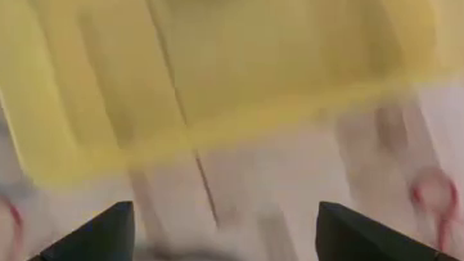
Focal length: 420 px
In this wrist-cam shot, is the yellow tray seen at x=153, y=64 on the left or the right side of the fingers?
left

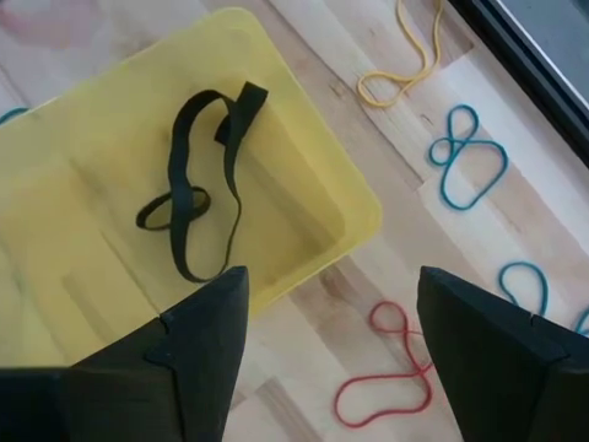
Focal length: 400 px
In this wrist-cam shot, is the yellow tray seen at x=53, y=276 on the left or the right side of the fingers?
left

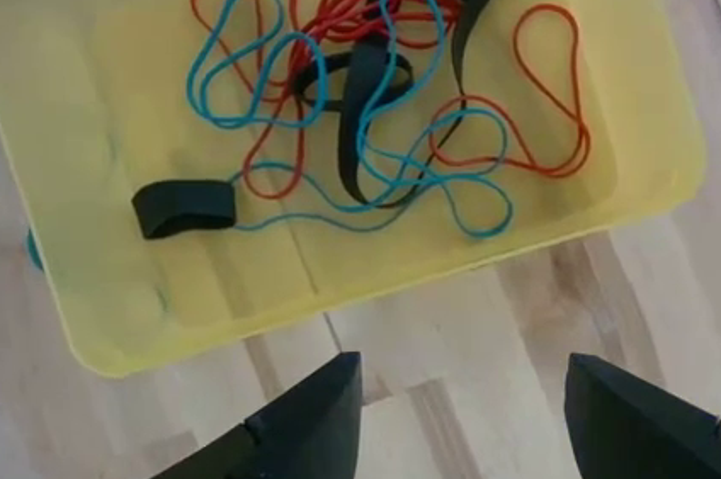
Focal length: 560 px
In this wrist-cam shot, is the yellow bin seen at x=85, y=46 on the left or the right side of the fingers?
left

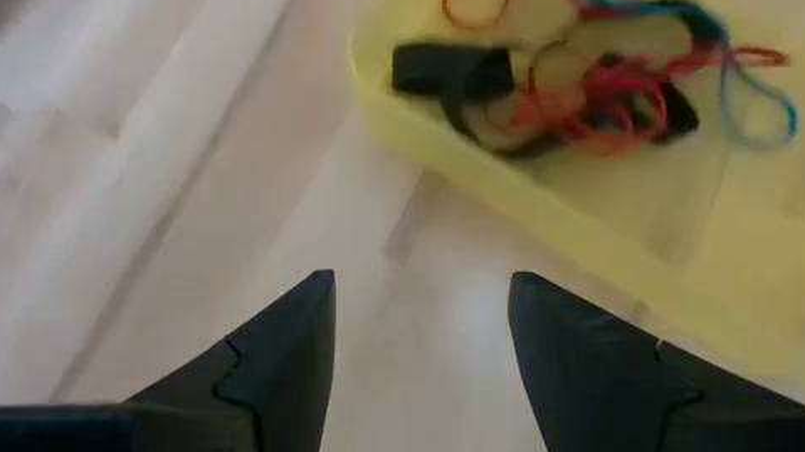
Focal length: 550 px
In this wrist-cam shot, is the yellow tray seen at x=710, y=222 on the left or the right side of the fingers?
right

